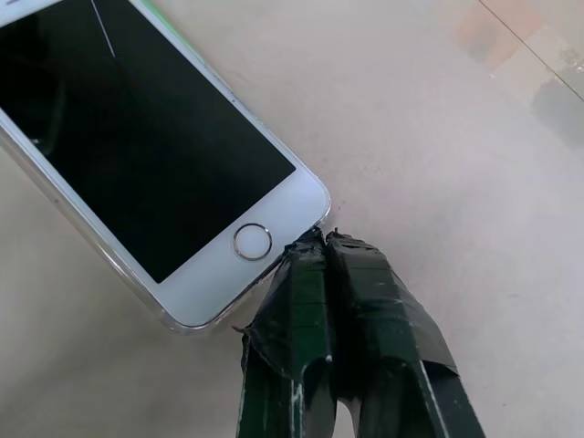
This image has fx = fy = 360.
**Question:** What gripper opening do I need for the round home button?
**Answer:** 1.0 centimetres or so.

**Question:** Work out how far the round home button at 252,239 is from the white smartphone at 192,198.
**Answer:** It's about 2.0 centimetres.

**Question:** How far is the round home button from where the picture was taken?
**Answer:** I'd estimate 9.8 centimetres.

